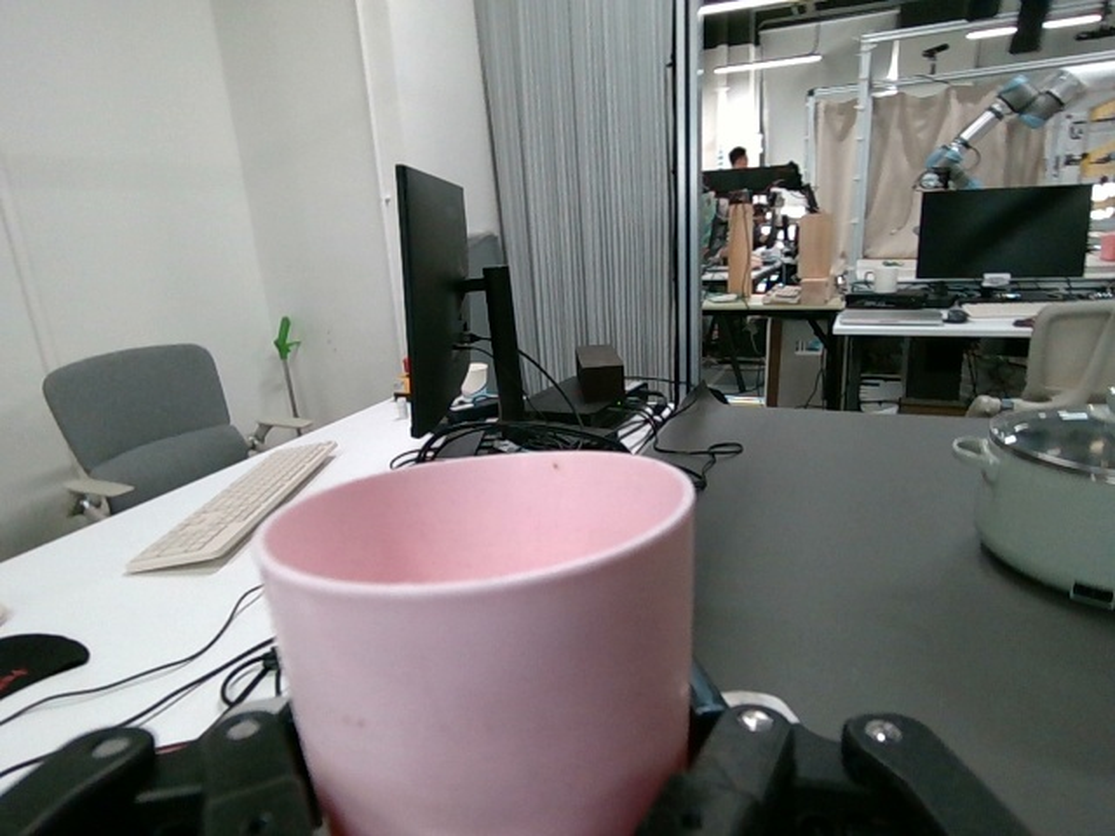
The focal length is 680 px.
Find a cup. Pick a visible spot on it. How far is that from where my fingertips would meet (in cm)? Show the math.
Where the fingertips would meet: pixel (520, 680), depth ≈ 16.4 cm
Cup: pixel (486, 645), depth ≈ 8.2 cm
Ahead = object depth - fingertip depth = 8.2 - 16.4 = -8.2 cm
Right of the fingertips ≈ 0.1 cm
Down from the fingertips ≈ -3.5 cm
Total distance = sqrt(ahead^2 + right^2 + down^2) = sqrt((-8.2)^2 + 0.1^2 + (-3.5)^2) = 8.9 cm
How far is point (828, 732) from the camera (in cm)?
51.6
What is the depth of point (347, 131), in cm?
225.1
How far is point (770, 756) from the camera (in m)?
0.101
